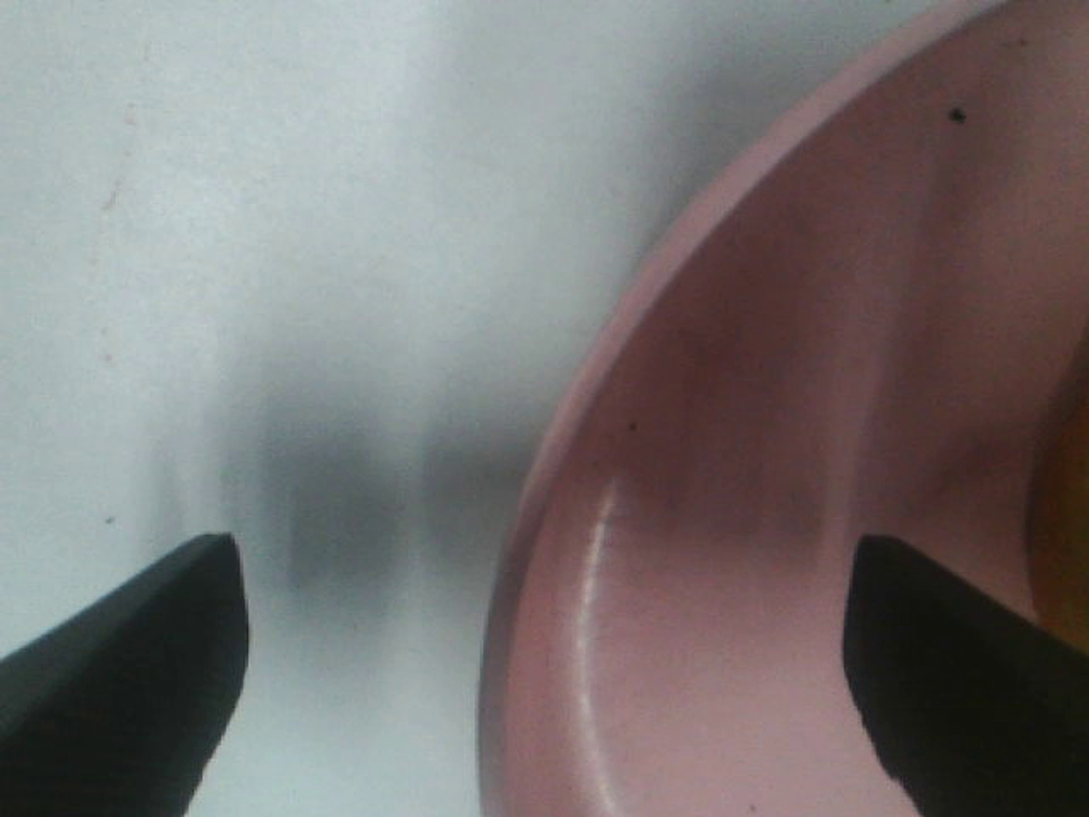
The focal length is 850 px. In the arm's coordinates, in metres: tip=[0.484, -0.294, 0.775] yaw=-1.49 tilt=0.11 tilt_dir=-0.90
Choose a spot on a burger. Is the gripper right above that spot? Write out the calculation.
Burger: at (1071, 513)
Spot straight below the gripper: (538, 559)
Error right in the picture ≈ 0.076 m
Error up in the picture ≈ 0.011 m
Picture right, in the arm's axes = (cos(yaw), sin(yaw)) = (cos(-1.49), sin(-1.49)) = (0.081, -0.997)
Picture up, in the arm's axes = (-sin(yaw), cos(yaw)) = (0.997, 0.081)
Move = error right × picture right + error up × picture up = 0.076 × (0.081, -0.997) + 0.011 × (0.997, 0.081) = (0.017, -0.075) m
New position = tip + move = (0.484, -0.294) + (0.017, -0.075) = (0.501, -0.369) m
Length of the move = √(0.017² + (-0.075)²) = 0.077 m
Lined up (within 0.02 m)? 0.077 ≥ 0.02, so no
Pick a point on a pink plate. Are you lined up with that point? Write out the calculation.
Pink plate: at (766, 513)
Spot straight below the gripper: (538, 559)
Error right in the picture ≈ 0.037 m
Error up in the picture ≈ 0.005 m
Picture right, in the arm's axes = (cos(yaw), sin(yaw)) = (cos(-1.49), sin(-1.49)) = (0.081, -0.997)
Picture up, in the arm's axes = (-sin(yaw), cos(yaw)) = (0.997, 0.081)
Move = error right × picture right + error up × picture up = 0.037 × (0.081, -0.997) + 0.005 × (0.997, 0.081) = (0.008, -0.036) m
New position = tip + move = (0.484, -0.294) + (0.008, -0.036) = (0.492, -0.330) m
Length of the move = √(0.008² + (-0.036)²) = 0.037 m
Lined up (within 0.02 m)? 0.037 ≥ 0.02, so no
